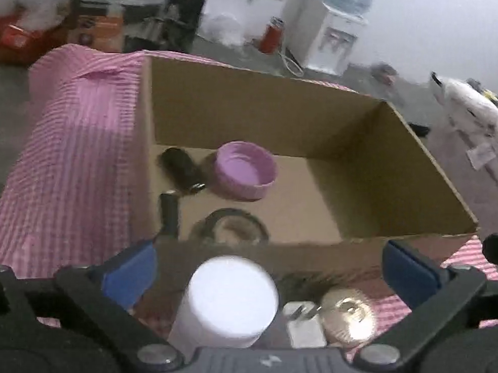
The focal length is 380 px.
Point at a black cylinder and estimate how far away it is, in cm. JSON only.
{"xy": [183, 168], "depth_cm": 40.5}
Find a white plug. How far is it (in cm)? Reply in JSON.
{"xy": [304, 325], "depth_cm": 27.8}
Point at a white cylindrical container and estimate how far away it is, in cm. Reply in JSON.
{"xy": [228, 304], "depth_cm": 20.5}
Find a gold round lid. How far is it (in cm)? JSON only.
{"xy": [350, 317], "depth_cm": 30.0}
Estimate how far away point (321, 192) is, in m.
0.484
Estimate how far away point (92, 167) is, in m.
0.374
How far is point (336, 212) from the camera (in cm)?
46.3
